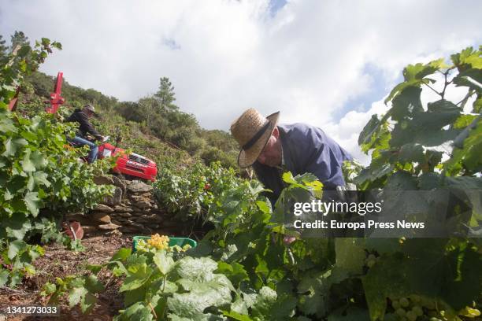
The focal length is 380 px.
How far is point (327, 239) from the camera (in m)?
1.38
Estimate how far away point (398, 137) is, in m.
1.28
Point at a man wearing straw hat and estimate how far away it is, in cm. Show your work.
Location: (287, 151)
Opposite edges: (231, 132), (341, 168)
Apparent span = sqrt((341 - 231)**2 + (168 - 132)**2) = 116 px
Real span ~ 76.8 cm
Depth = focal length * real span / apparent span = 380 * 76.8 / 116 = 251.6 cm
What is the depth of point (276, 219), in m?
1.40
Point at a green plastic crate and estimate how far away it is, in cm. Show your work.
Location: (171, 241)
Opposite edges: (132, 241), (197, 242)
Apparent span = sqrt((197 - 132)**2 + (242 - 241)**2) = 65 px
Real span ~ 51.8 cm
Depth = focal length * real span / apparent span = 380 * 51.8 / 65 = 302.8 cm
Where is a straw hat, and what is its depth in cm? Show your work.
Location: (252, 134)
Opposite edges: (239, 166), (260, 113)
Apparent span = sqrt((260 - 239)**2 + (166 - 113)**2) = 57 px
Real span ~ 38.7 cm
Depth = focal length * real span / apparent span = 380 * 38.7 / 57 = 258.0 cm
